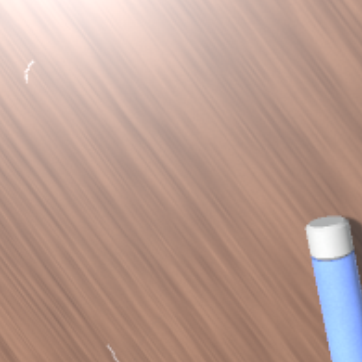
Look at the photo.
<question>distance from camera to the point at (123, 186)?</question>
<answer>19.5 cm.</answer>
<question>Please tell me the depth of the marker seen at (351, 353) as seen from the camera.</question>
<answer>17.7 cm.</answer>
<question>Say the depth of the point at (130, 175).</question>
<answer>19.4 cm.</answer>
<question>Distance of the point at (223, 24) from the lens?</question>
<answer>17.7 cm.</answer>
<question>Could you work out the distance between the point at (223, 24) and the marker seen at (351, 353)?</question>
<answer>9.8 cm.</answer>
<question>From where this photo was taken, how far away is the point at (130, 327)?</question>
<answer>20.6 cm.</answer>
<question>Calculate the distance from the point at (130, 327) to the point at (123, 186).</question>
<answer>4.8 cm.</answer>
